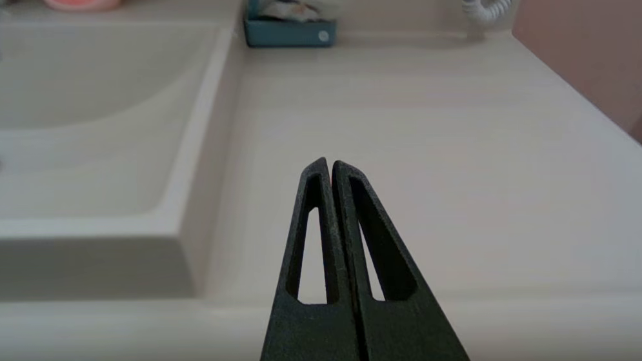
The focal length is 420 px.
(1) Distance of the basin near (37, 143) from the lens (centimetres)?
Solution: 46.6 centimetres
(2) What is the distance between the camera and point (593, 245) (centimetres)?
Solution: 29.1 centimetres
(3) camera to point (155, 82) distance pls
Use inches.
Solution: 18.6 inches
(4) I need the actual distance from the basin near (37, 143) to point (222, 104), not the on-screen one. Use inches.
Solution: 10.5 inches
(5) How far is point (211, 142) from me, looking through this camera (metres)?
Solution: 0.311 metres
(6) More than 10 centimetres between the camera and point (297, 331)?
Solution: No
